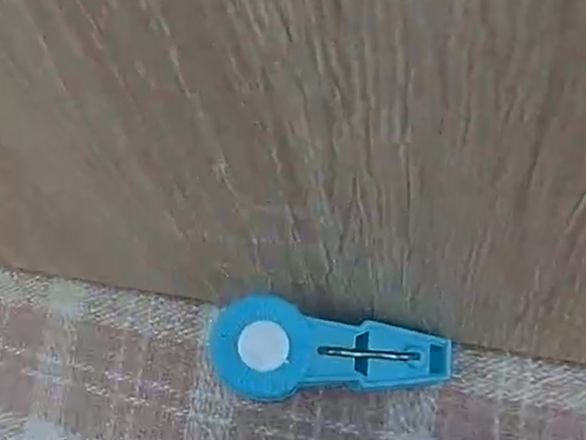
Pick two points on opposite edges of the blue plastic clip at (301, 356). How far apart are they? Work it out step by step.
Physical span: about 4.4 cm
Opposite edges: (211, 334), (423, 386)
Apparent span = sqrt((423 - 211)^2 + (386 - 334)^2) = 218 px
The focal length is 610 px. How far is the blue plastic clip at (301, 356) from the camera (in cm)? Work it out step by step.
Depth = focal length * physical span / apparent span = 610 * 4.4 / 218 = 12.3 cm
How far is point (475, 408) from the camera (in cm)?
12.2
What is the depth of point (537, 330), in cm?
10.7
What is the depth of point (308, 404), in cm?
13.3
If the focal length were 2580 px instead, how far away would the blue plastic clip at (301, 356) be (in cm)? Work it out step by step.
Depth = focal length * physical span / apparent span = 2580 * 4.4 / 218 = 52.1 cm
